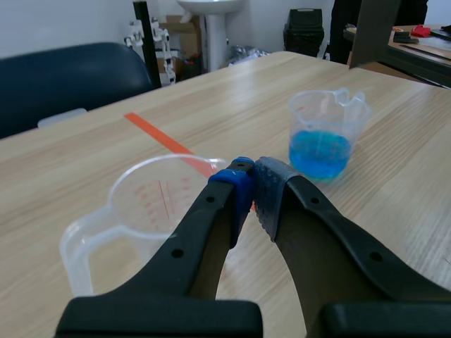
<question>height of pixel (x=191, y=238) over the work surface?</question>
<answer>Relative to the work surface, the height of pixel (x=191, y=238) is 17.2 cm.</answer>
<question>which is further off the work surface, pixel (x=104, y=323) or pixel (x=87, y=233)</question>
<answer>The one that's higher is pixel (x=104, y=323).</answer>
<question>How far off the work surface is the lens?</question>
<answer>The camera is 22.5 cm above the work surface.</answer>
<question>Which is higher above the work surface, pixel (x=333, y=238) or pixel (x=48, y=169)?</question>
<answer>The one that's higher is pixel (x=333, y=238).</answer>
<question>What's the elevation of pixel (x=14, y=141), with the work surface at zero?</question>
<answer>Measured up from the work surface, pixel (x=14, y=141) is at 0.0 cm.</answer>
